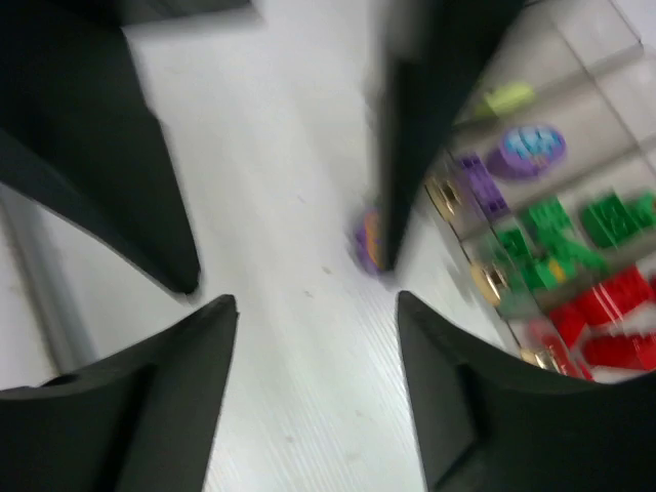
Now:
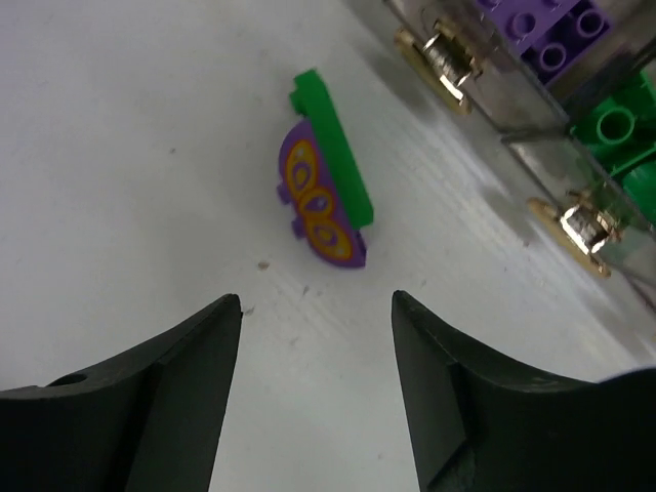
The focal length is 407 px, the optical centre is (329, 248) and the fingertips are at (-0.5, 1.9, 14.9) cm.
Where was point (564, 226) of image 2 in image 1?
[485, 274]
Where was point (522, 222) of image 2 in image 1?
[464, 288]
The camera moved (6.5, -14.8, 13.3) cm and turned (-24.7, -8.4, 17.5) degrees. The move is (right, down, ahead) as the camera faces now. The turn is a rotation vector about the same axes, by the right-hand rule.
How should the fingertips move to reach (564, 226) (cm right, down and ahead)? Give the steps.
In image 1: (485, 274)
Lens distortion: small
Corrected for the turn = (485, 274) rotated by (24.7, 8.4, -17.5) degrees = (549, 19)
Parallax in y = 19 - 226 = -207 px
Pixels from centre = 19 - 248 = -229 px
Depth = (focal length * move down - pixels from centre * move ahead) / parallax = (407 * (-14.8) - (-229) * 13.3) / (-207) = (-6023.6 - (-3045.7)) / (-207) = -2977.9 / (-207) = 14.4 cm
Right of the camera = (x - centre x) * depth / focal length = (564 - 329) * 14.4 / 407 = 8.3 cm
Down from the camera = (y - centre y) * depth / focal length = (226 - 248) * 14.4 / 407 = -0.8 cm
From the fingertips = (right, down, depth) - fingertips = (8.3, -0.8, 14.4) - (-0.5, 1.9, 14.9) = (8.8, -2.7, -0.5) cm
If I closed now, would that point be between the fingertips? no
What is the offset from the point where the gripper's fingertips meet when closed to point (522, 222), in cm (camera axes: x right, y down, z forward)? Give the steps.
In image 1: (464, 288)
Lens distortion: small
Corrected for the turn = (464, 288) rotated by (24.7, 8.4, -17.5) degrees = (526, 45)
Parallax in y = 45 - 222 = -177 px
Pixels from centre = 45 - 248 = -203 px
Depth = (focal length * move down - pixels from centre * move ahead) / parallax = (407 * (-14.8) - (-203) * 13.3) / (-177) = (-6023.6 - (-2699.9)) / (-177) = -3323.7 / (-177) = 18.8 cm
Right of the camera = (x - centre x) * depth / focal length = (522 - 329) * 18.8 / 407 = 8.9 cm
Down from the camera = (y - centre y) * depth / focal length = (222 - 248) * 18.8 / 407 = -1.2 cm
From the fingertips = (right, down, depth) - fingertips = (8.9, -1.2, 18.8) - (-0.5, 1.9, 14.9) = (9.4, -3.1, 3.9) cm
If I closed now, would that point be between the fingertips? no
